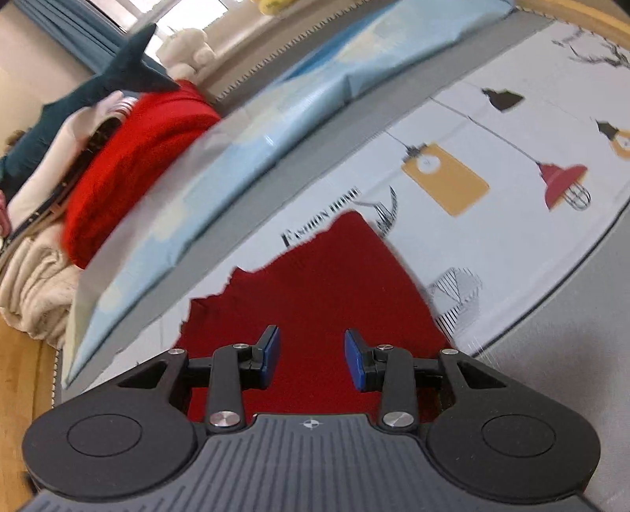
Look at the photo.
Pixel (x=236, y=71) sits 90 cm from the camera.
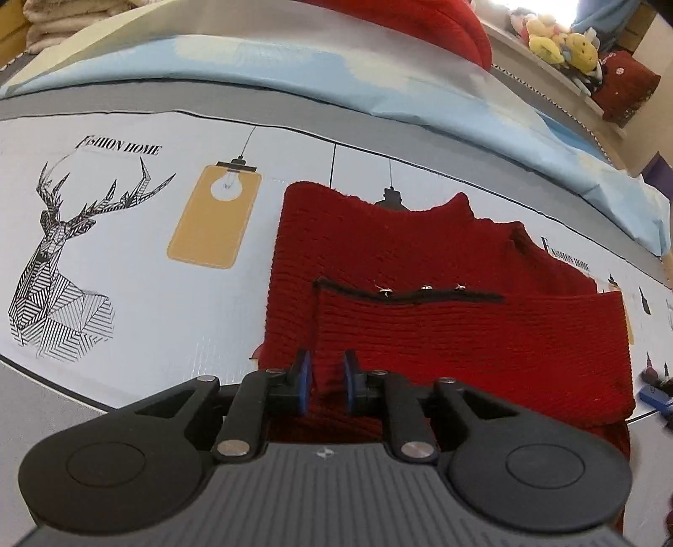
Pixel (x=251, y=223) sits 26 cm from the camera.
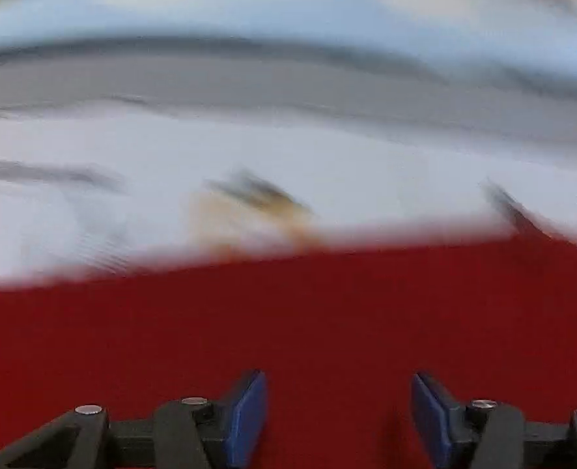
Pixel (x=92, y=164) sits 27 cm from the camera.
